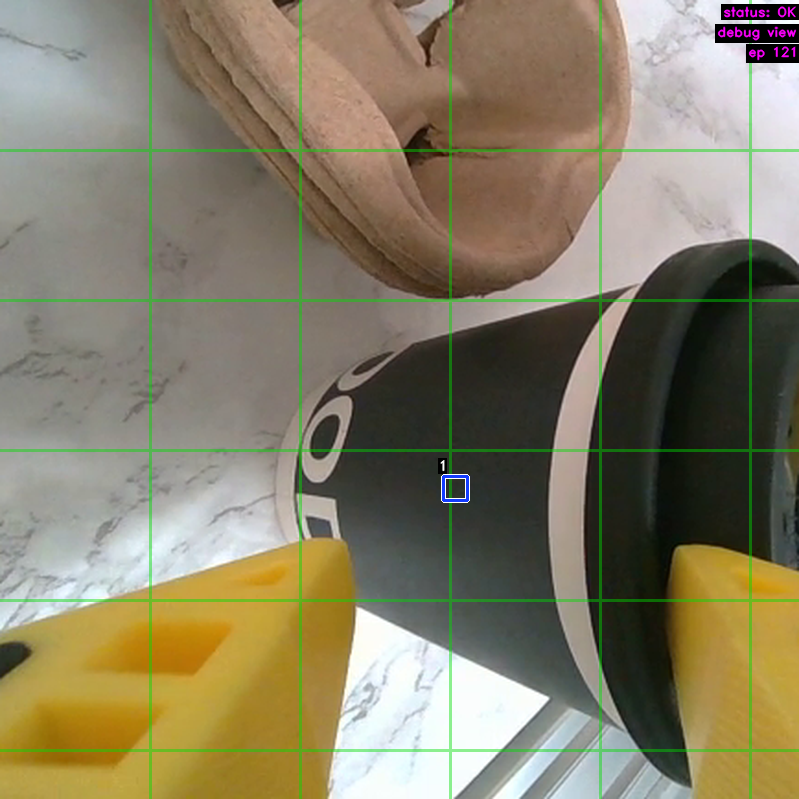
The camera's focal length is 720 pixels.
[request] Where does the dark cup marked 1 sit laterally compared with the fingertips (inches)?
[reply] 0.4 inches to the left.
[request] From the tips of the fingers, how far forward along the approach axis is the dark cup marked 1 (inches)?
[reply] Approximately 1.2 inches.
